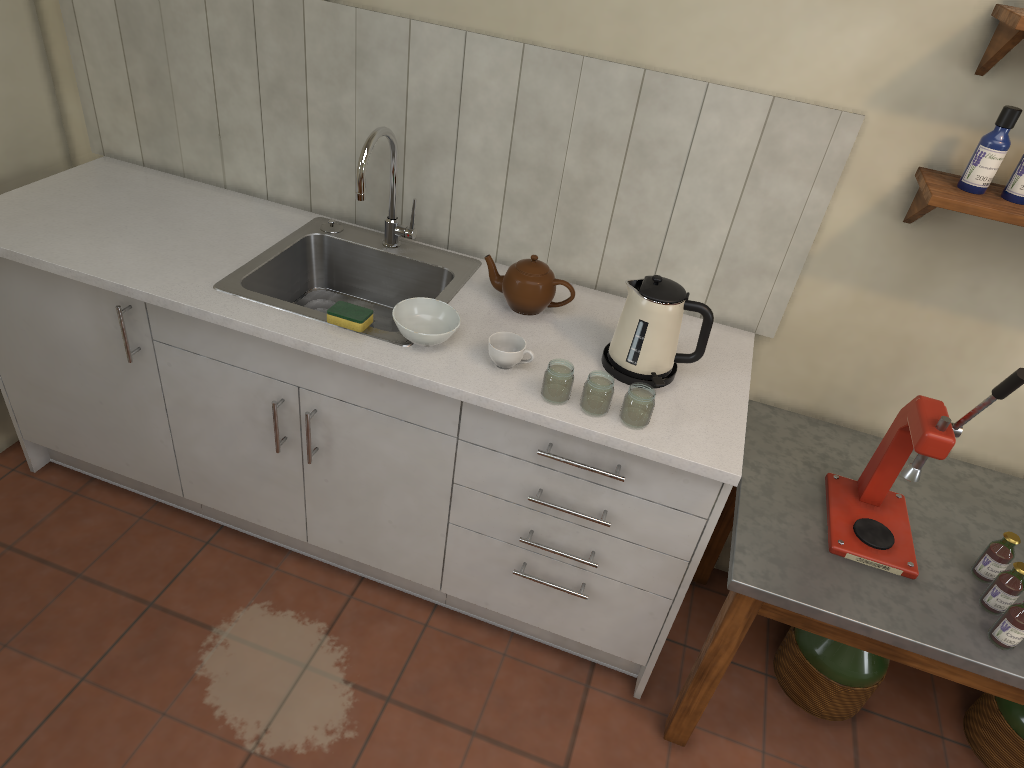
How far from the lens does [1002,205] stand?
1.460m

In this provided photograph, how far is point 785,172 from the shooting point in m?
1.702

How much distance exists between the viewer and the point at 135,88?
2.146m

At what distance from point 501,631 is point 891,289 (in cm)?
142.5

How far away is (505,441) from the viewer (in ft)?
5.462

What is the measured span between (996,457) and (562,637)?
1.285 metres

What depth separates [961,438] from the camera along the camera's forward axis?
6.321 ft

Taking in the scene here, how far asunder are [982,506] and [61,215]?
254.9 centimetres

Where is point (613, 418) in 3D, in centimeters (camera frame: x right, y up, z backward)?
(22.1, -7.5, -156.0)

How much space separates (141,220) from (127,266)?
0.884 feet

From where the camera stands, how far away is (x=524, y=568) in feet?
6.081

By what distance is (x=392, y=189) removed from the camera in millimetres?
1971

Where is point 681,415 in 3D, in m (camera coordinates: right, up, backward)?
(0.379, -0.070, -1.601)

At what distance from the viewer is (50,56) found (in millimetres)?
2188

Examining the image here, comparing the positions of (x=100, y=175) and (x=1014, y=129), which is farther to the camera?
(x=100, y=175)

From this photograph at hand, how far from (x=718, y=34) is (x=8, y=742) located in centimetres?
234.4

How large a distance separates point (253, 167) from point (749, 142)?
1.424m

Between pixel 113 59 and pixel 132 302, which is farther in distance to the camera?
pixel 113 59

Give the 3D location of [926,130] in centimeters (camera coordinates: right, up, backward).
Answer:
(90.9, 55.6, -157.1)

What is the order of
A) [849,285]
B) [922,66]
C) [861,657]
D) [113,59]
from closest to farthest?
1. [922,66]
2. [849,285]
3. [861,657]
4. [113,59]

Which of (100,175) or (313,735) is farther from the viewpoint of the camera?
(100,175)

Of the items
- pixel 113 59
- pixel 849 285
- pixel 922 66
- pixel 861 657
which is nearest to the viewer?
pixel 922 66

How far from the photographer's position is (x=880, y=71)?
5.052 ft
